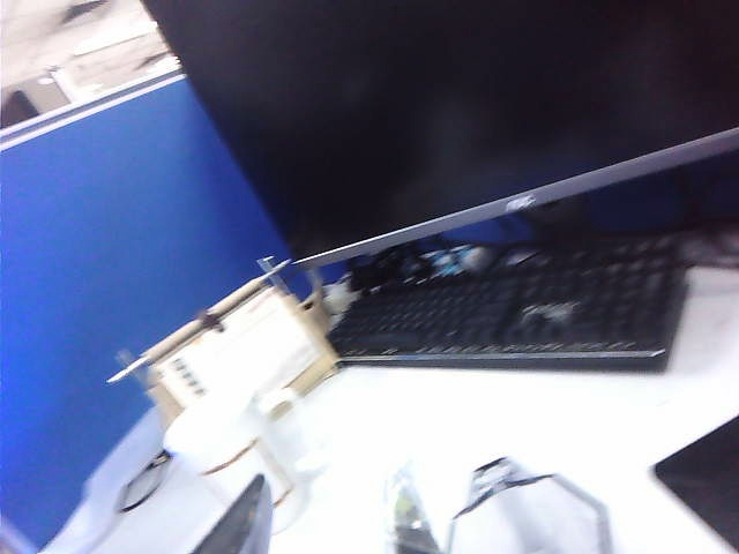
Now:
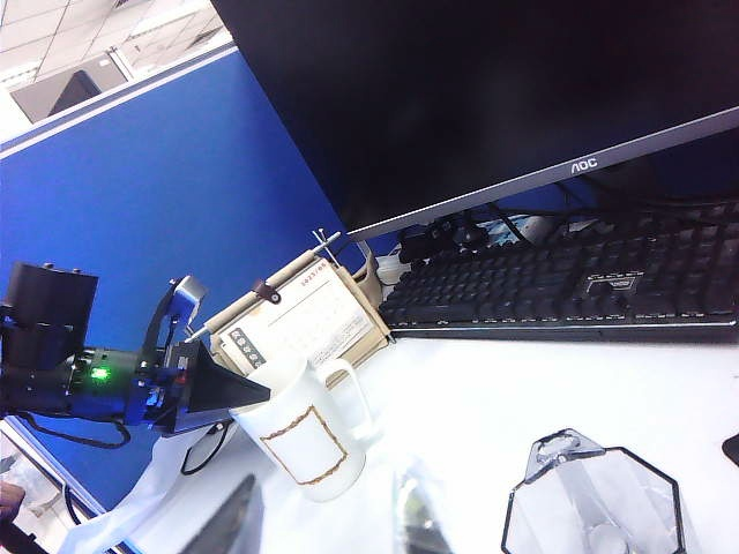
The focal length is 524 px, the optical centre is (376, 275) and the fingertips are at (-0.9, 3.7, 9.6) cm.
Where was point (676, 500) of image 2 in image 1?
[605, 525]
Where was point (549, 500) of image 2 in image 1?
[489, 527]
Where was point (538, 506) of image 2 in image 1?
[479, 533]
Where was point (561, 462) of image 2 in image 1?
[499, 490]
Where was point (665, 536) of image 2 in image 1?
out of view
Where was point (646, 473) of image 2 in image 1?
[575, 500]
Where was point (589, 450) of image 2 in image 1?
[525, 478]
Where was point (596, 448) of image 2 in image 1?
[531, 475]
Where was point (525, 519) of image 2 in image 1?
[466, 547]
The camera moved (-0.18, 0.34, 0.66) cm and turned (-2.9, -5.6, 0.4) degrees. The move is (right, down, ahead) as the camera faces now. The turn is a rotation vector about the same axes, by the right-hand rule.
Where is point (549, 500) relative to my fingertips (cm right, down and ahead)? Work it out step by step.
Same point in image 1: (489, 527)
Lens distortion: small
With the camera's turn undone = (489, 527) rotated by (2.9, 5.6, -0.4) degrees = (542, 500)
Shift in x = 542 - 549 = -7 px, too small to triangulate
Estimated depth ≈ 28.1 cm
Right of the camera = (x - centre x) × depth / focal length = (549 - 376) × 28.1 / 524 = 9.3 cm
Down from the camera = (y - centre y) × depth / focal length = (500 - 275) × 28.1 / 524 = 12.1 cm
From the fingertips = (right, down, depth) - fingertips = (9.3, 12.1, 28.1) - (-0.9, 3.7, 9.6) = (10.2, 8.4, 18.5) cm
Would the fingertips close on that exact spot? no
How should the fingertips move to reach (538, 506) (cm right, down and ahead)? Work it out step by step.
Same point in image 1: (479, 533)
Lens distortion: small
With the camera's turn undone = (479, 533) rotated by (2.9, 5.6, -0.4) degrees = (532, 506)
Shift in x = 532 - 538 = -6 px, too small to triangulate
Estimated depth ≈ 27.5 cm
Right of the camera = (x - centre x) × depth / focal length = (538 - 376) × 27.5 / 524 = 8.5 cm
Down from the camera = (y - centre y) × depth / focal length = (506 - 275) × 27.5 / 524 = 12.1 cm
From the fingertips = (right, down, depth) - fingertips = (8.5, 12.1, 27.5) - (-0.9, 3.7, 9.6) = (9.4, 8.4, 17.9) cm
Would the fingertips close on that exact spot? no
